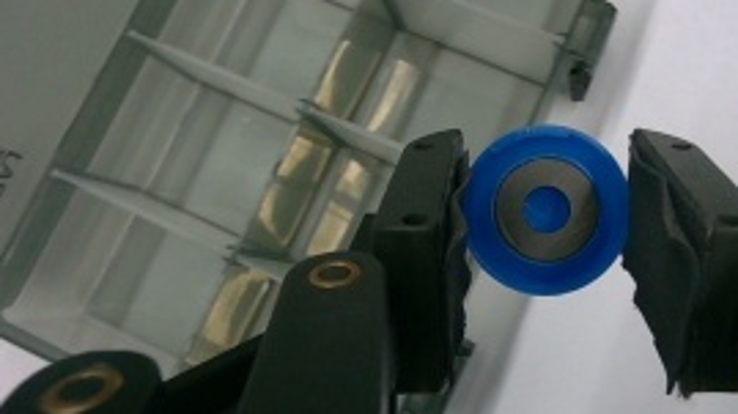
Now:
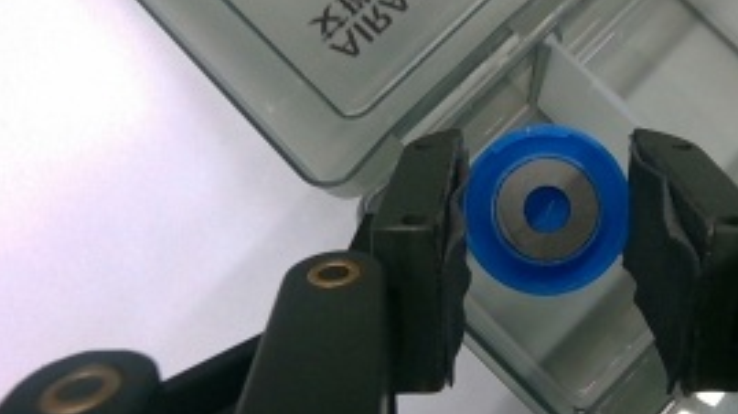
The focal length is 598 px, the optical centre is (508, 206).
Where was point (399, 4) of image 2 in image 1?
[7, 173]
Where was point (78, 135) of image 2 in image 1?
out of view
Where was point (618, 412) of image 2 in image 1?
hidden
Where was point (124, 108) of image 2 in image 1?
out of view
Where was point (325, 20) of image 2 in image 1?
out of view
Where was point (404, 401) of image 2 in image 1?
out of view
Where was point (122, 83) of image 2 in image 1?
out of view
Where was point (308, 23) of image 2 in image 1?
out of view
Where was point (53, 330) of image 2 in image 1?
out of view
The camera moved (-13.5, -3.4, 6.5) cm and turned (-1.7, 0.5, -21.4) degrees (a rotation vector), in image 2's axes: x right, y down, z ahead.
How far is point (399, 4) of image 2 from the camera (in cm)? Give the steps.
Match in image 1: (7, 173)
Lens distortion: small
With the camera's turn undone = (7, 173) rotated by (1.7, -0.5, 21.4) degrees = (45, -29)
Disparity in x = 45 − 399 = -354 px
Pixels from centre = 45 − 508 = -463 px
Depth = (focal length × move right − pixels from centre × move ahead) ÷ disparity = (598 × (-13.5) − (-463) × 6.5) ÷ (-354) = (-8073 − (-3009.5)) ÷ (-354) = -5063.5 ÷ (-354) = 14.3 cm
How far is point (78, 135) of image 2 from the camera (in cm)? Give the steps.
Match in image 1: out of view, so can't triangulate
Estimated depth ≈ 15.0 cm
